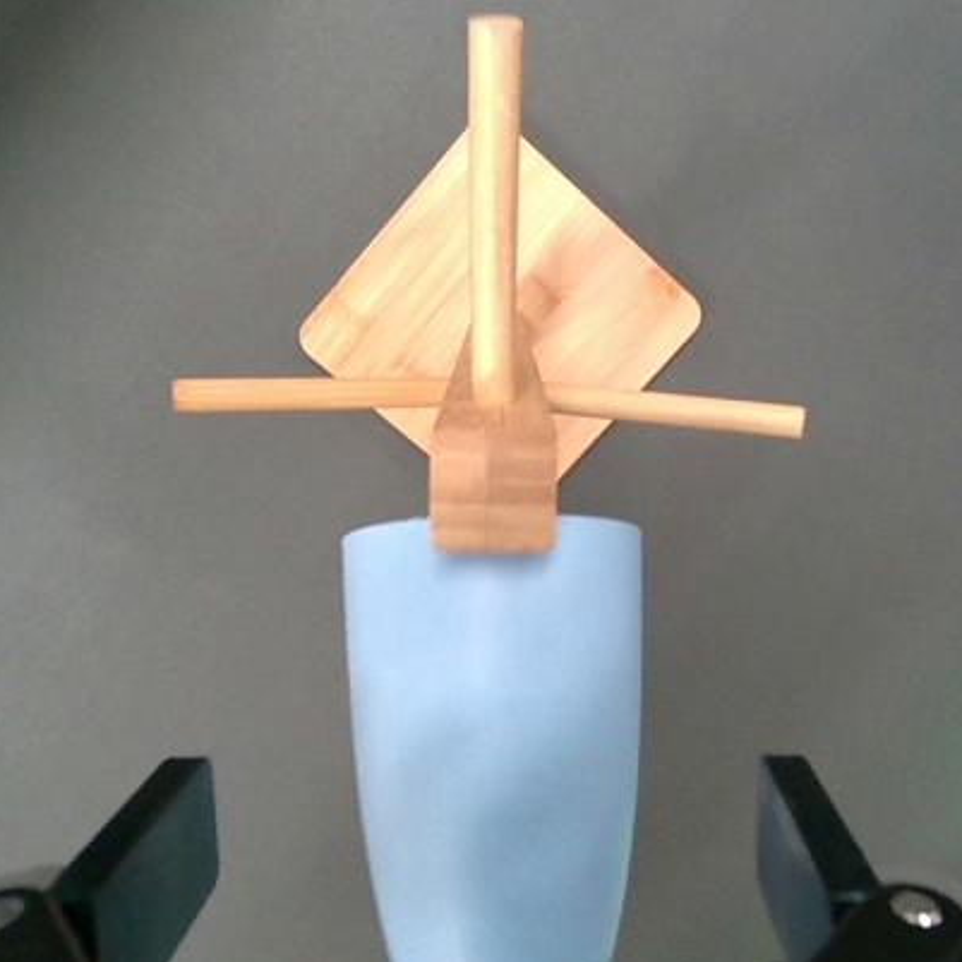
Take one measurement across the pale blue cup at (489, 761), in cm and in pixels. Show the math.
Real size ≈ 6.8 cm
Edges: (356, 761), (636, 761)
Size in pixels = 636 − 356 = 280 px
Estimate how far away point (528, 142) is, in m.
0.486
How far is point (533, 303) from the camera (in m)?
0.505
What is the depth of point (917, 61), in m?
0.494
